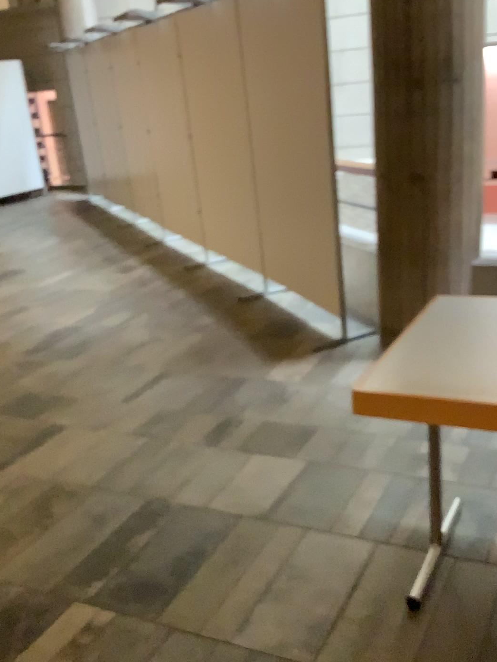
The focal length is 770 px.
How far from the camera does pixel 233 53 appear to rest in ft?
16.5

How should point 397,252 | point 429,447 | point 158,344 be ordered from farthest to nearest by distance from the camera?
point 158,344 > point 397,252 > point 429,447

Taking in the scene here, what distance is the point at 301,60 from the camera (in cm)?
427

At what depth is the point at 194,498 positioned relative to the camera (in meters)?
2.93

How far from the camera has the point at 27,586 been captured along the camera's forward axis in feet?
8.11

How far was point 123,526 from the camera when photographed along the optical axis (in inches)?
109

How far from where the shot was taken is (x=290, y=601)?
2289 mm

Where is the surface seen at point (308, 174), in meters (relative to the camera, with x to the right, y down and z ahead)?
(0.35, -0.90, 4.45)

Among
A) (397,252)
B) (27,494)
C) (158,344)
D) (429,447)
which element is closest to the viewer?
(429,447)

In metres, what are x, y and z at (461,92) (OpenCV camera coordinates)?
(0.99, -1.11, 3.61)

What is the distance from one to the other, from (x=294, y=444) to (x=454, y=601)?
1.17 metres

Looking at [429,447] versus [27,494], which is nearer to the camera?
[429,447]

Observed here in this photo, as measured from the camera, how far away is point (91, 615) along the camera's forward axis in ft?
7.58

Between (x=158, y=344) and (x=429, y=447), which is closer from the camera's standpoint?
(x=429, y=447)

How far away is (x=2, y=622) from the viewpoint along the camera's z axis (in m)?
2.32

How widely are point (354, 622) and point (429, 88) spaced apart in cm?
251

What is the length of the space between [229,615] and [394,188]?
240cm

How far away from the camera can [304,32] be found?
415 centimetres

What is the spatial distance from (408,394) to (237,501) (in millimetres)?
1186

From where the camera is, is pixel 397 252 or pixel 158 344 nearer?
pixel 397 252

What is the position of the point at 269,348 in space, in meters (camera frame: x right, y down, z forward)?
(0.12, 0.10, 4.43)

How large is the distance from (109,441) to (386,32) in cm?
230

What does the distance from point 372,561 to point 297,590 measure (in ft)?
0.91
